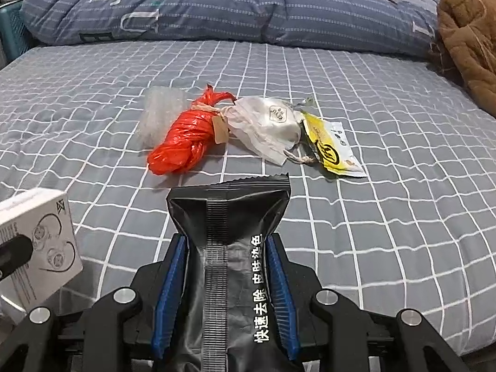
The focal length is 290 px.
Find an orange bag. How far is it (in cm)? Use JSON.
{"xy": [189, 137], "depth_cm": 33.0}
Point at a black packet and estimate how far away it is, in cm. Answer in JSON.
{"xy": [225, 369], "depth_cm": 7.1}
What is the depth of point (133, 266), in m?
0.241
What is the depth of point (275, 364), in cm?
7.2
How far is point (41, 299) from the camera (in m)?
0.156
